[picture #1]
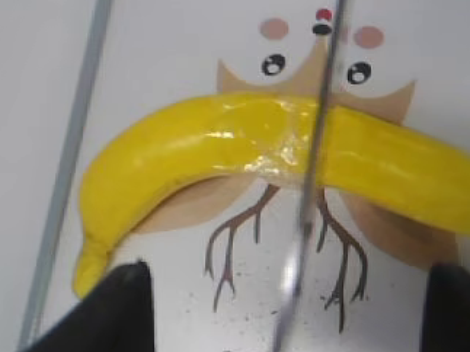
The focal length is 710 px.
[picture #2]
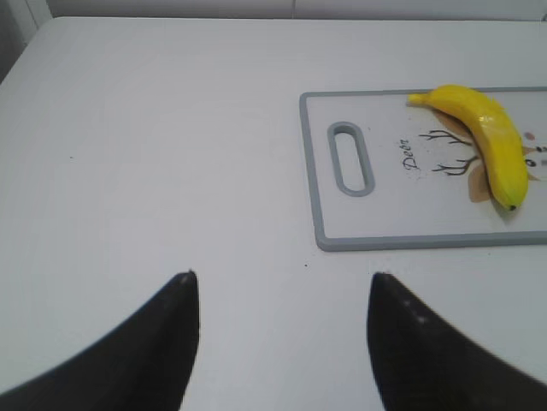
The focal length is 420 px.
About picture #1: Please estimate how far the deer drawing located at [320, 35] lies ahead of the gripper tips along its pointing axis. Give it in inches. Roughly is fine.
In the gripper's forward direction, the gap from the tips to the deer drawing located at [320, 35] measures 9 inches.
